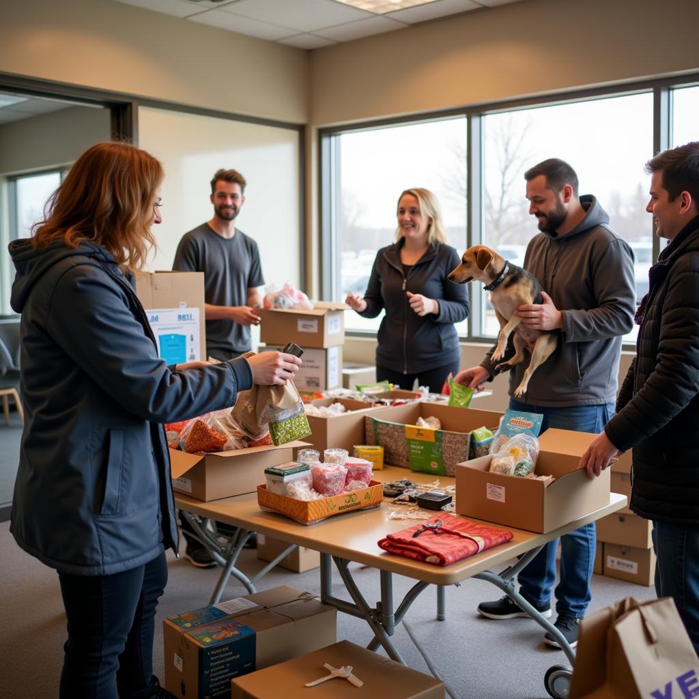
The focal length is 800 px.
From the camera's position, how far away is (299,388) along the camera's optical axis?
396 centimetres

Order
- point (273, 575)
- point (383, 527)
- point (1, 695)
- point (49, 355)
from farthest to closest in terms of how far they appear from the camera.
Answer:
point (273, 575), point (1, 695), point (383, 527), point (49, 355)

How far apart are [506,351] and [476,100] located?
8.96ft

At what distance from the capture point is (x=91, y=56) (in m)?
4.60

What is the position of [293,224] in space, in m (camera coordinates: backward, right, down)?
(-6.14, -0.43, -0.96)

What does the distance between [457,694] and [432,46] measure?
4099 mm

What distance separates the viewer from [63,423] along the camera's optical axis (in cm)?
165

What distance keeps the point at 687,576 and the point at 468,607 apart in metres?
1.46

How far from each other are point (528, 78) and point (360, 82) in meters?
1.38

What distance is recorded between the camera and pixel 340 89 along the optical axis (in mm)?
5844

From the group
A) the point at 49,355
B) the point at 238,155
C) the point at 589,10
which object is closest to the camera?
the point at 49,355

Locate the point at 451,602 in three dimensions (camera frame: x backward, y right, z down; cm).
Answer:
(-328, 42, 103)

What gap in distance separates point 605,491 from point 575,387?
0.67 m

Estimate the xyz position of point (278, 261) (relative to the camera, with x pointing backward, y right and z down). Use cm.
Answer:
(-602, -54, -66)

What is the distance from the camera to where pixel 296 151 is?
6098mm

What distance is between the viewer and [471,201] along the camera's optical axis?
5.30 meters

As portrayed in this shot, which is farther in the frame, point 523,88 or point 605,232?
point 523,88

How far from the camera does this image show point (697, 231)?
6.24 feet

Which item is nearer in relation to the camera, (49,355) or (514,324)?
(49,355)

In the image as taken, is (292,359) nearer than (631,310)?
Yes

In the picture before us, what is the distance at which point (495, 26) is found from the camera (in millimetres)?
4895

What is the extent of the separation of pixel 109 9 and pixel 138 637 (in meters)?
3.88

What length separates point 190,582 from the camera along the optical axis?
350 cm
